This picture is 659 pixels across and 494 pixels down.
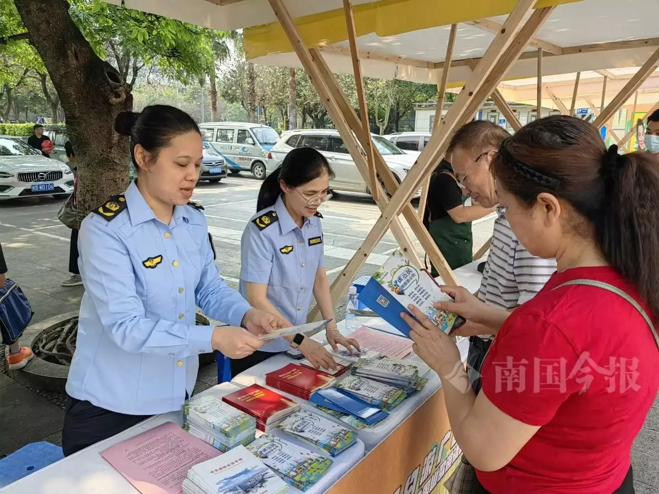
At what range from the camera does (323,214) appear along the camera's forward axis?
31.9 ft

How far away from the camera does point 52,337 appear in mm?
3701

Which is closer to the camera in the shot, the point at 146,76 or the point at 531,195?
the point at 531,195

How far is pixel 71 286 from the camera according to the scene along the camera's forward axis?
5.25 metres

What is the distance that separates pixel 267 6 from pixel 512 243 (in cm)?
221

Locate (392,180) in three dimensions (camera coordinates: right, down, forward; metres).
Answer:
(0.42, -0.44, 3.12)

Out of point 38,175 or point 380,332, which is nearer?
point 380,332

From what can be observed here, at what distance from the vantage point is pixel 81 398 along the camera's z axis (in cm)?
138

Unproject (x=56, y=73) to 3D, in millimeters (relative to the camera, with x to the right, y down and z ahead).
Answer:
(-1673, -1063, 2896)

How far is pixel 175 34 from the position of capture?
15.8ft

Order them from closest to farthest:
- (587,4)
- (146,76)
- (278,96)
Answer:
(587,4) → (146,76) → (278,96)

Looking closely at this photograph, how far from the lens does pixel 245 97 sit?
27391 mm

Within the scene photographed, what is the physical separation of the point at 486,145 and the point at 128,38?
15.8ft

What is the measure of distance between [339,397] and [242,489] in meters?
0.48

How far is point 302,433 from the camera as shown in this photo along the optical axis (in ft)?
4.24

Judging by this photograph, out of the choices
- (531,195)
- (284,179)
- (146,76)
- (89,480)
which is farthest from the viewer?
(146,76)

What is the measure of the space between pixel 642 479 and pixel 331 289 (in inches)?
78.8

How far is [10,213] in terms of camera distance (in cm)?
924

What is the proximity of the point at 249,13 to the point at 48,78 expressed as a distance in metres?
25.7

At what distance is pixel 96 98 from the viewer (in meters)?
2.95

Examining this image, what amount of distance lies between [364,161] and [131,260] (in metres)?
2.01

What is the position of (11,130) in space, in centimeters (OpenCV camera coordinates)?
(-1390, -508, 2066)

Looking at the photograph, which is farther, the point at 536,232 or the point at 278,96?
the point at 278,96
